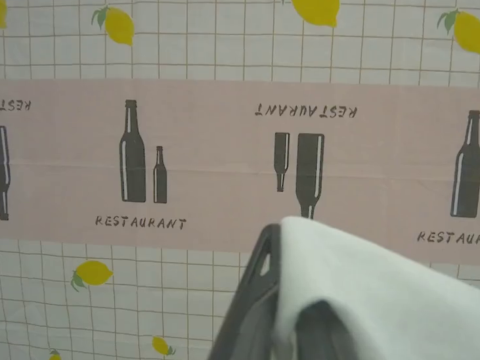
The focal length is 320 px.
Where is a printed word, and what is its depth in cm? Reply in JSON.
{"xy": [267, 110], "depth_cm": 55.7}
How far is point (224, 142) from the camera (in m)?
0.570
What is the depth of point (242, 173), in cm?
57.6
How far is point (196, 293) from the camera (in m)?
0.613
